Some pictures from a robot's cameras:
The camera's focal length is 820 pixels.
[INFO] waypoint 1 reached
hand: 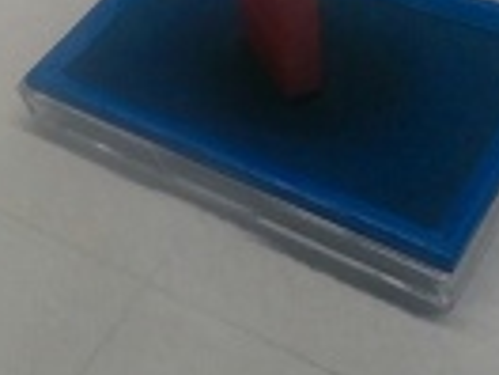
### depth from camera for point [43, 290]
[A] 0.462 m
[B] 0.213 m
B

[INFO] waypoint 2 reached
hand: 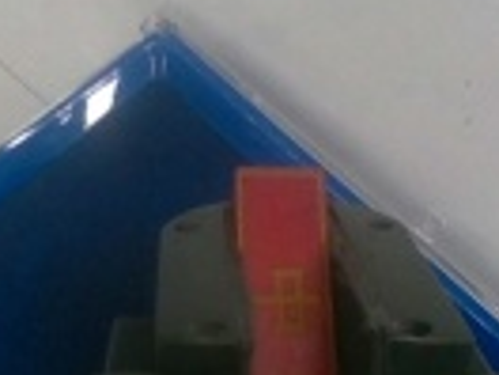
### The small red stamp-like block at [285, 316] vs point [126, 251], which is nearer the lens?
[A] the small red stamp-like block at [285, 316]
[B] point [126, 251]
A

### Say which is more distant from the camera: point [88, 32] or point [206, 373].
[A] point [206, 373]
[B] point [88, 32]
B

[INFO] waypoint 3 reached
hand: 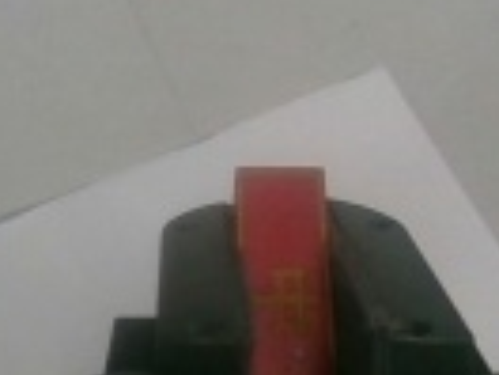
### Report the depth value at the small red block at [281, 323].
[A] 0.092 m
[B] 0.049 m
A

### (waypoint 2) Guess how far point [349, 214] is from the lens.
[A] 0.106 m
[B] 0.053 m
A

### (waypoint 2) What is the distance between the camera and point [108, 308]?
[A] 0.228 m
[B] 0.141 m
B

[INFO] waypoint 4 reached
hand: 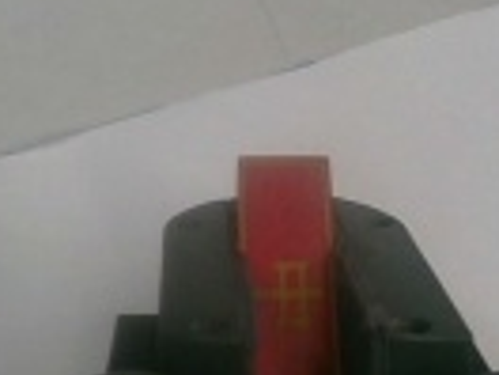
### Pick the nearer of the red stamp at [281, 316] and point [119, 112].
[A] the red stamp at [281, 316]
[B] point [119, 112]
A

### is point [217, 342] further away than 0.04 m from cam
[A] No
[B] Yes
B

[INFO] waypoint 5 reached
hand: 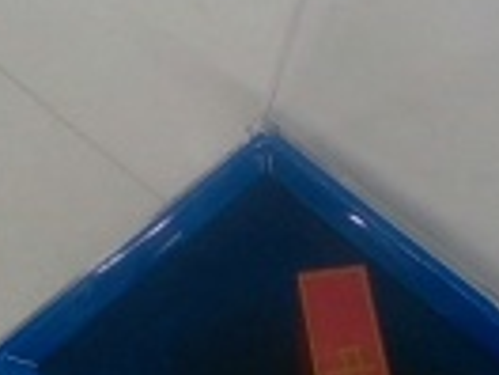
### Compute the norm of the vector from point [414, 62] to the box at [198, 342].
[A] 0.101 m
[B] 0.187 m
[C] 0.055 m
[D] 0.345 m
A

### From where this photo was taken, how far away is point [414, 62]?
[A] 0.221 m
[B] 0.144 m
A

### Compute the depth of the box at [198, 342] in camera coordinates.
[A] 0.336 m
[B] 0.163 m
B

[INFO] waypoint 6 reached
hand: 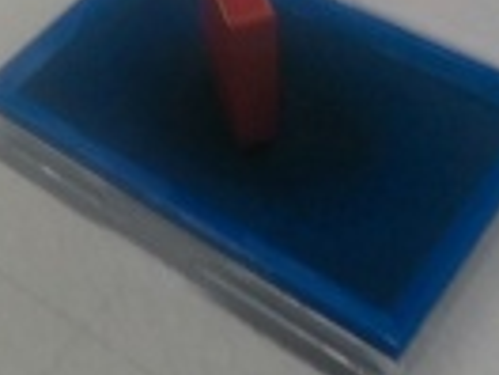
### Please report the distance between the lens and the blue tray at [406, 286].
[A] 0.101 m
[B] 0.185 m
B

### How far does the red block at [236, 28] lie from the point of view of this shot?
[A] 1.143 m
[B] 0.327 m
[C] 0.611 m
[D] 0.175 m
D

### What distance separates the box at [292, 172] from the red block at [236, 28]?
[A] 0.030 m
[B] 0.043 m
B

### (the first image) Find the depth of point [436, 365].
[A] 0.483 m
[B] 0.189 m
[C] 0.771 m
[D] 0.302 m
B

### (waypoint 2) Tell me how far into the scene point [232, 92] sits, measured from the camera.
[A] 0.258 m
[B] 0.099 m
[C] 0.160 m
C

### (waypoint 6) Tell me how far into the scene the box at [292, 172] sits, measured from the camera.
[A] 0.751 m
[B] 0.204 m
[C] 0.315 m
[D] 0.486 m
B

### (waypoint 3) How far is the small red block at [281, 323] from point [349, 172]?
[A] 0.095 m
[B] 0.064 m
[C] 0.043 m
A

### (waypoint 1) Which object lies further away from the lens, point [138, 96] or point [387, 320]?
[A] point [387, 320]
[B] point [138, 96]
B

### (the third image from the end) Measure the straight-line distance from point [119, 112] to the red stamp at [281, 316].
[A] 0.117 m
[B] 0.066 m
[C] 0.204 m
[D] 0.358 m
B

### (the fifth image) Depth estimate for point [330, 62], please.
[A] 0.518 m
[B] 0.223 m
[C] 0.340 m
B

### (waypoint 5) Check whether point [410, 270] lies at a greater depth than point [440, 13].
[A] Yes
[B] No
B

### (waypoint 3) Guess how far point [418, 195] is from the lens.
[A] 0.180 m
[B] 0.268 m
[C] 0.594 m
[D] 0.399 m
A

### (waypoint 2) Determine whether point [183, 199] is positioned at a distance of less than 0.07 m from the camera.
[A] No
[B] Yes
A

